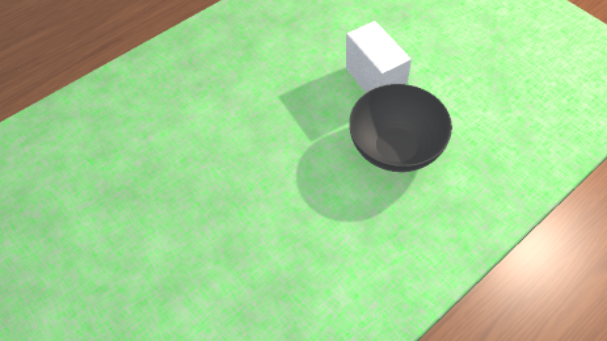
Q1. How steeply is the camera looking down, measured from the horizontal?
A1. 58°

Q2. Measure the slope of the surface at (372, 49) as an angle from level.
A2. 1°

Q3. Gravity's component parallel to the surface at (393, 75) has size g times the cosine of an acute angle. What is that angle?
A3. 1°

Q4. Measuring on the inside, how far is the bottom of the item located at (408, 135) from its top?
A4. 5.1 cm

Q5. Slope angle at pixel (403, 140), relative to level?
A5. 0°

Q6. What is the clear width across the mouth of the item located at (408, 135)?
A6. 13.6 cm

